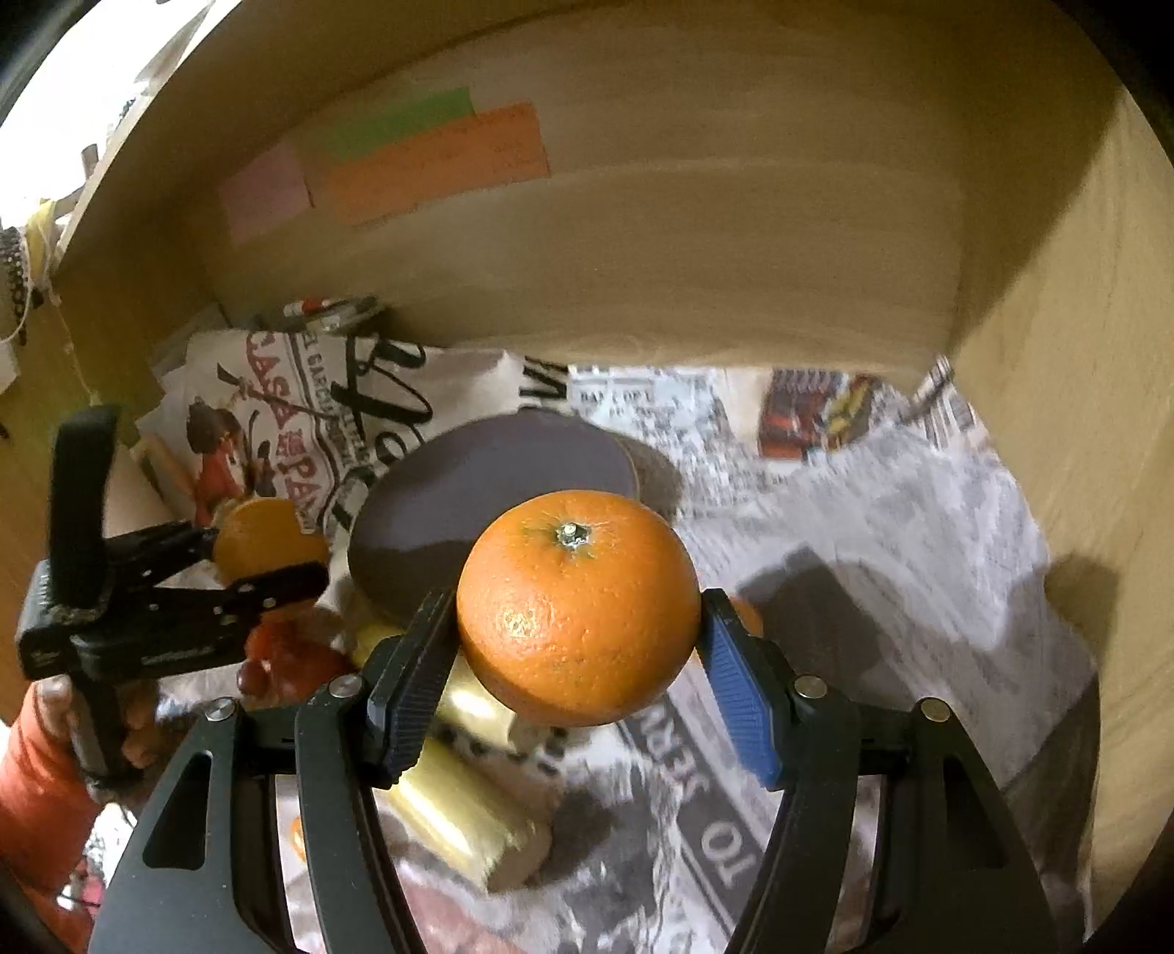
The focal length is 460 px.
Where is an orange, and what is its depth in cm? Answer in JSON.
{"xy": [577, 591], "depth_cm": 9.2}
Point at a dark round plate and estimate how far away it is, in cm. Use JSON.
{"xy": [422, 518], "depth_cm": 30.7}
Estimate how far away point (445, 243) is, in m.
0.335
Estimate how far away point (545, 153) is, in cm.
26.7
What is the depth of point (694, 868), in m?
0.122
